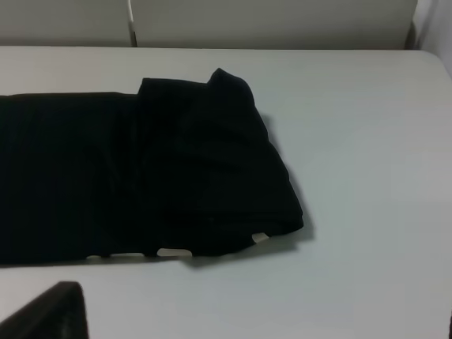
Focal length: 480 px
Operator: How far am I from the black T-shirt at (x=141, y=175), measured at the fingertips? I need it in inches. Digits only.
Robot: 14.9
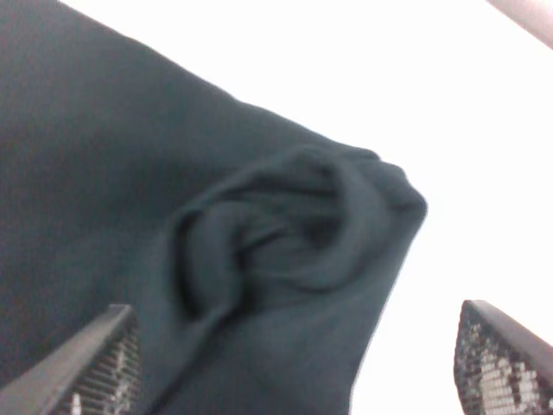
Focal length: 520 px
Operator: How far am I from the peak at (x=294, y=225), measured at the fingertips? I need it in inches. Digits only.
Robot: 7.4
